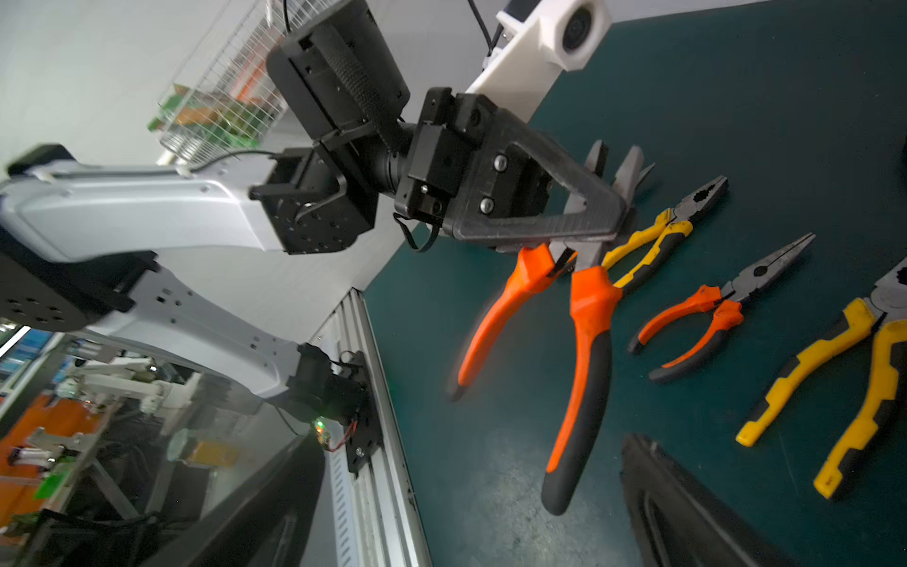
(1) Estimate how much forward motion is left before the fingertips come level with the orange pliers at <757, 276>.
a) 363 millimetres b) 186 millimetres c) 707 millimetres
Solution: b) 186 millimetres
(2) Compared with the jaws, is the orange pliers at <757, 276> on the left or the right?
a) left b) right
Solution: b) right
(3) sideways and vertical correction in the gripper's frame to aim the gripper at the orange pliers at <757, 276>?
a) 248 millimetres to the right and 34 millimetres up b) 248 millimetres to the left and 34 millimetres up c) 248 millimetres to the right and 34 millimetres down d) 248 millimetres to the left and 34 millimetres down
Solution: c) 248 millimetres to the right and 34 millimetres down
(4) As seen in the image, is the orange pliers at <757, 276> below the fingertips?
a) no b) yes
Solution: a) no
